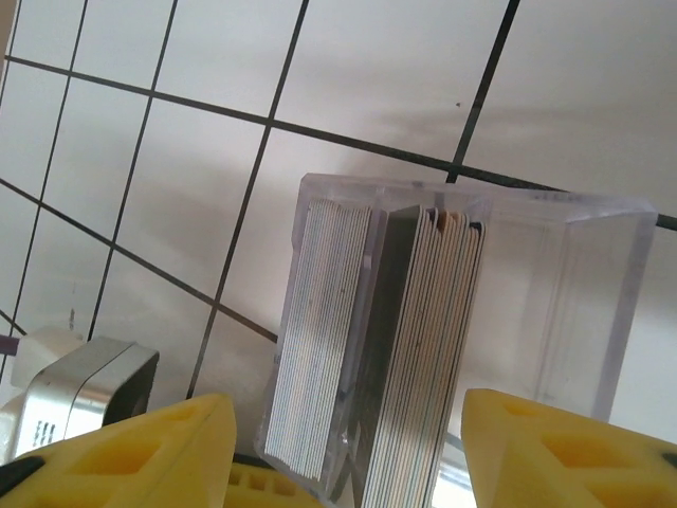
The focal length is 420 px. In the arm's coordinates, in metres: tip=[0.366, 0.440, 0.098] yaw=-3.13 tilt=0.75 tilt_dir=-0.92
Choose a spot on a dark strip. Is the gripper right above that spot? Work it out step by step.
Dark strip: at (488, 73)
Where the gripper would land: (373, 400)
Gap right in the picture ~ 0.023 m
Gap up in the picture ~ 0.112 m
Picture right, in the arm's axes = (cos(yaw), sin(yaw)) = (cos(-3.13), sin(-3.13)) = (-1.000, -0.012)
Picture up, in the arm's axes = (-sin(yaw), cos(yaw)) = (0.012, -1.000)
Move = gap right * picture right + gap up * picture up = 0.023 * (-1.000, -0.012) + 0.112 * (0.012, -1.000) = (-0.022, -0.112) m
New position = tip + move = (0.366, 0.440) + (-0.022, -0.112) = (0.344, 0.328) m
Distance to move = sqrt((-0.022)**2 + (-0.112)**2) = 0.114 m
Lined up (within 0.02 m)? 0.114 >= 0.02, so no
